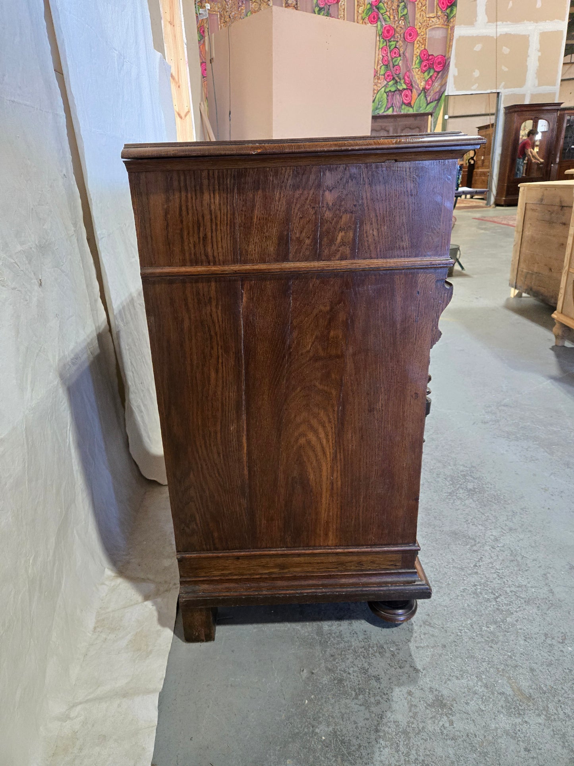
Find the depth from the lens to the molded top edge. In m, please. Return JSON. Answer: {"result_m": 1.12}
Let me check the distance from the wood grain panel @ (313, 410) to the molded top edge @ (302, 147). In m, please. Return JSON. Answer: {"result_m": 0.51}
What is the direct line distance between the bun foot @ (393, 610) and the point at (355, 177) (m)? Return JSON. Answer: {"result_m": 0.96}
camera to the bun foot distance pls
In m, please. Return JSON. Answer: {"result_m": 1.46}
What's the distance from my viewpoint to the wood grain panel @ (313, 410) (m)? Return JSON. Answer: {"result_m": 1.30}
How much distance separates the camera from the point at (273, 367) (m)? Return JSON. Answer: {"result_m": 1.27}
